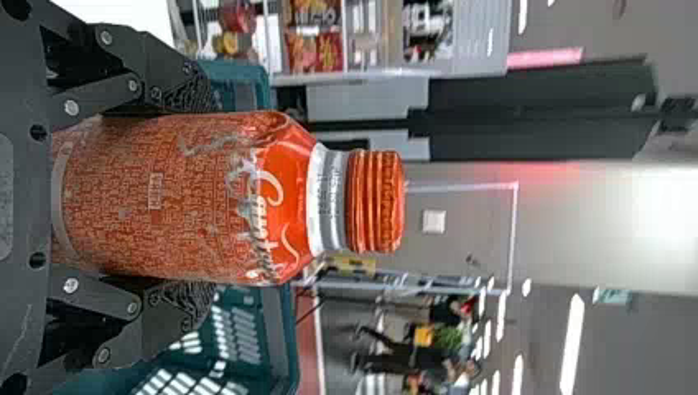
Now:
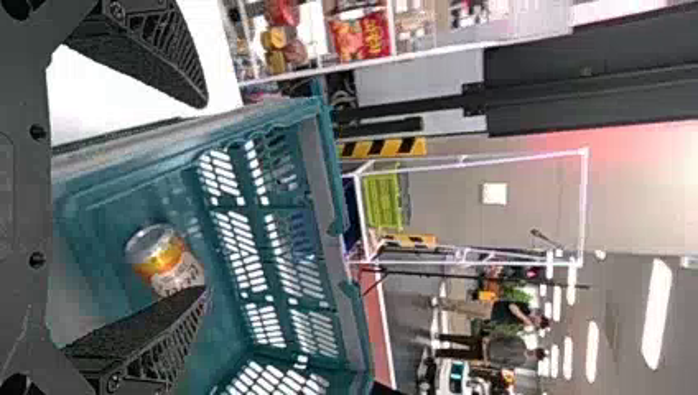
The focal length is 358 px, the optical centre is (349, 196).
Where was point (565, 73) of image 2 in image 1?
[500, 107]
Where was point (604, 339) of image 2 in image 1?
[528, 373]
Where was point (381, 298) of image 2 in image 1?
[317, 326]
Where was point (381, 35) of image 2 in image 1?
[334, 53]
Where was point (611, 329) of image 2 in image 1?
[533, 366]
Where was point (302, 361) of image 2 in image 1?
[218, 368]
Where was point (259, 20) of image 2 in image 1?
[213, 27]
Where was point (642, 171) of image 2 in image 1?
[563, 208]
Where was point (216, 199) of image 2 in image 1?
hidden
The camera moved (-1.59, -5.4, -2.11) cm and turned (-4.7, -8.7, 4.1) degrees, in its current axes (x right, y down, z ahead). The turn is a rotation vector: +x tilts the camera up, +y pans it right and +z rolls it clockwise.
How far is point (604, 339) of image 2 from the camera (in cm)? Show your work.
Match in image 1: (528, 373)
Lens distortion: small
Without the rotation = (528, 373) rotated by (4.7, 8.7, -4.1) degrees = (606, 337)
Disparity in x = 606 - 604 = 2 px, too small to triangulate
Depth by eye ≈ 465.8 cm
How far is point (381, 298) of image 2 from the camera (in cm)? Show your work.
Match in image 1: (317, 326)
Lens distortion: small
Without the rotation = (317, 326) rotated by (4.7, 8.7, -4.1) degrees = (380, 294)
Disparity in y = 294 - 298 = -4 px, too small to triangulate
Depth by eye ≈ 348.8 cm
